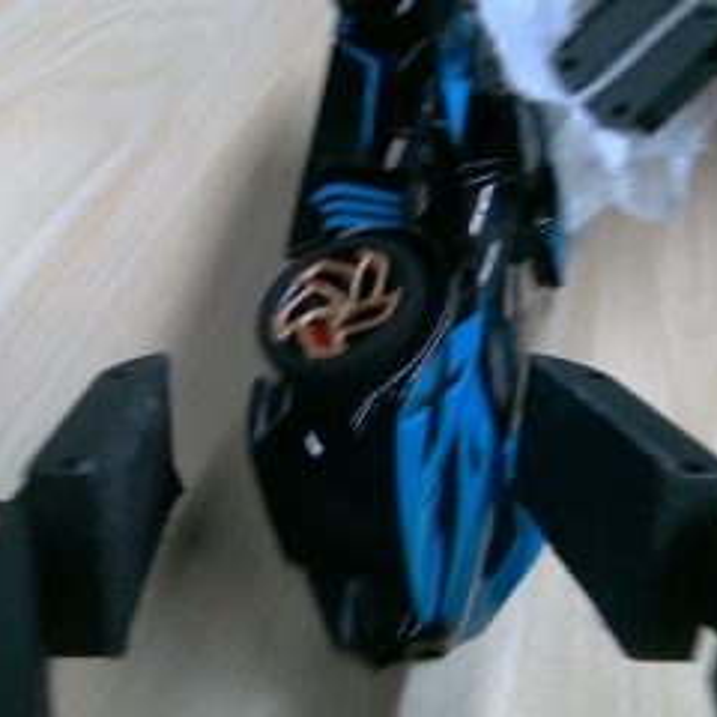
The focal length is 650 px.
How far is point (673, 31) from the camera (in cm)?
13.6
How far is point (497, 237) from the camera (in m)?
0.093
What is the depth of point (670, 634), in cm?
7.2
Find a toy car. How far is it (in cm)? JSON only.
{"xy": [383, 419], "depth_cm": 7.9}
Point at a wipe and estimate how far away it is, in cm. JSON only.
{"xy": [625, 171], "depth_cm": 13.9}
